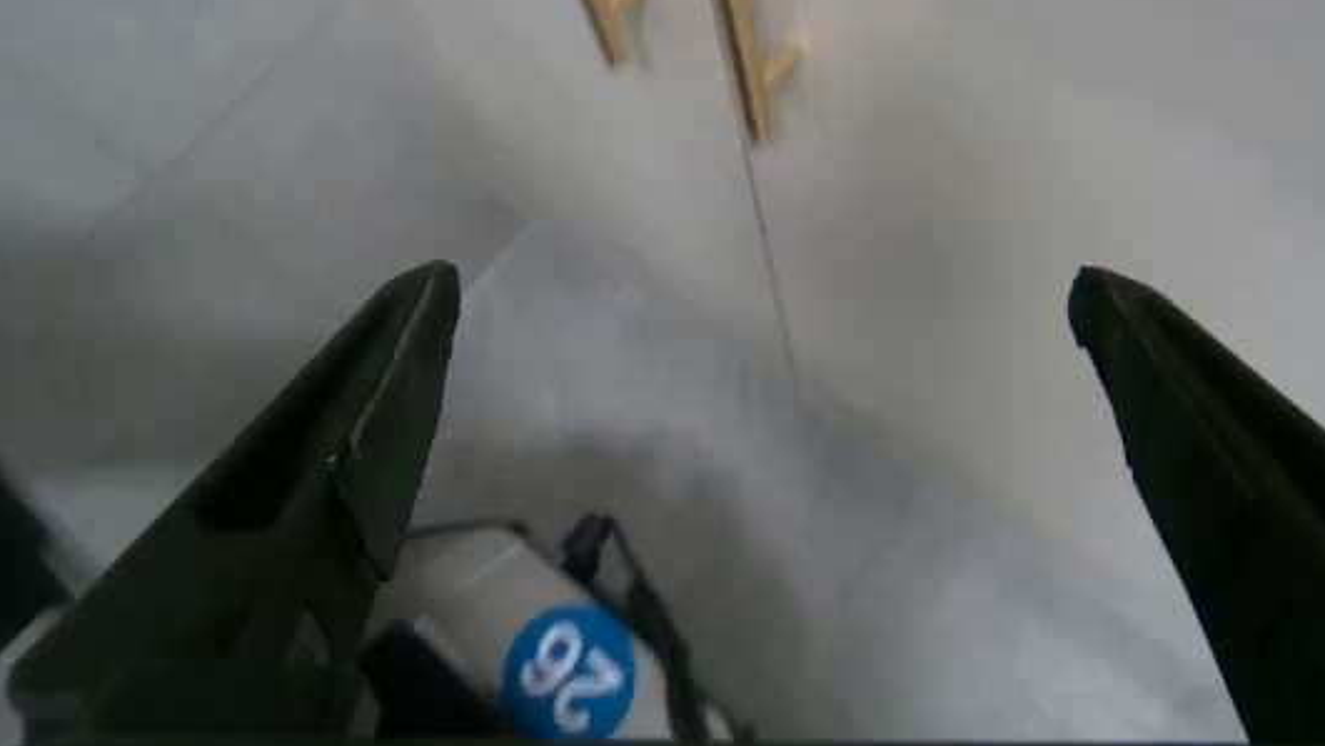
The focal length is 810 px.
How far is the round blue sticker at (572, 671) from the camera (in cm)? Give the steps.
Real span ≈ 9.3 cm
Edges: (505, 671), (635, 671)
Apparent span = 635 − 505 = 130 px
Depth = focal length × real span ÷ apparent span = 810 × 9.3 ÷ 130 = 57.9 cm
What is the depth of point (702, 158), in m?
0.443
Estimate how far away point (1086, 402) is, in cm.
37.5
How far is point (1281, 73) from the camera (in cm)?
18.2
